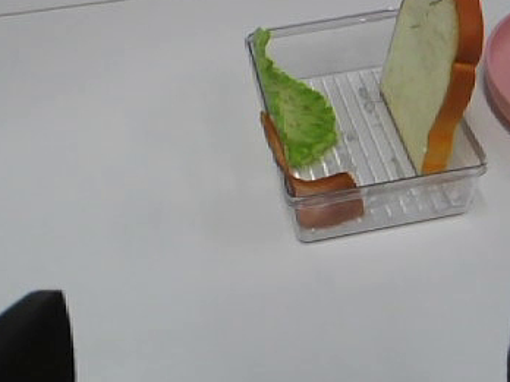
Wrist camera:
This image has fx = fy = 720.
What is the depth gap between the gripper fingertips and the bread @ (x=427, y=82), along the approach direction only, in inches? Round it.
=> 15
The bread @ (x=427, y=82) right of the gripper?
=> yes
